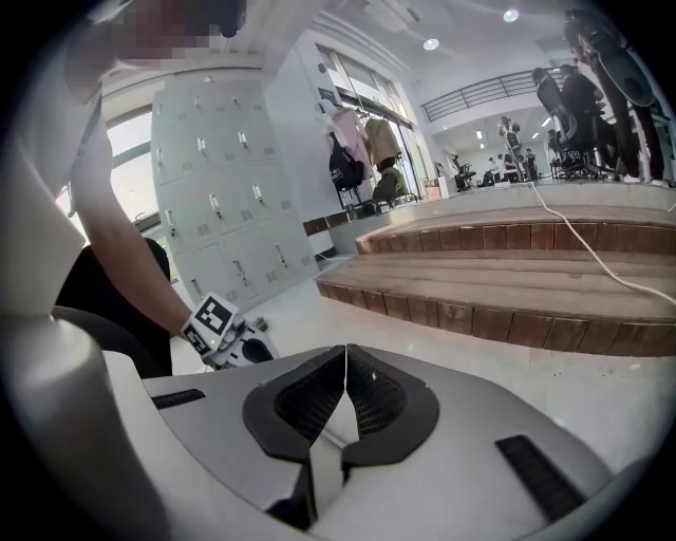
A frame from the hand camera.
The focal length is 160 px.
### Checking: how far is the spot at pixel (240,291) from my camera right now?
0.93 m

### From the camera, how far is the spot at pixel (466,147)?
3.89 m

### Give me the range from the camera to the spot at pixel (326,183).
1.78 m

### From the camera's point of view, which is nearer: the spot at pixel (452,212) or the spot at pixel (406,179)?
The spot at pixel (452,212)

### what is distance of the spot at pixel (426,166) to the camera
4.21 m

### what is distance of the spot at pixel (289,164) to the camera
1.49 m

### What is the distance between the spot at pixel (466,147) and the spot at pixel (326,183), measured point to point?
5.92 m

